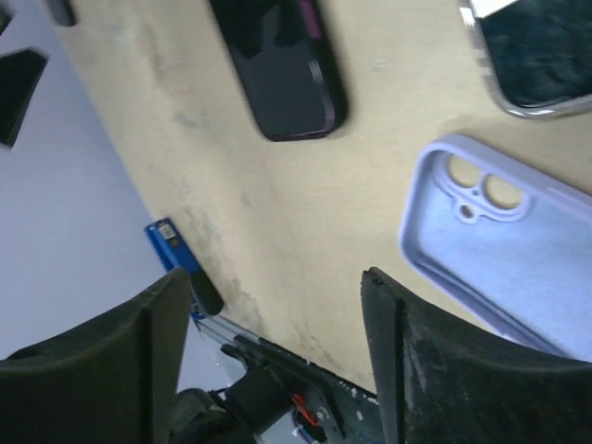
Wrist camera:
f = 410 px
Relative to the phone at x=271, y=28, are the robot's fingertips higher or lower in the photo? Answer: Lower.
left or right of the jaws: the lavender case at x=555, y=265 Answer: Right.
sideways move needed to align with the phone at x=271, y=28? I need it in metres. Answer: Left: 0.003m.
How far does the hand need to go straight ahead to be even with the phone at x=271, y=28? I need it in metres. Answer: 0.123m.
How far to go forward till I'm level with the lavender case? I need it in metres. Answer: 0.007m.
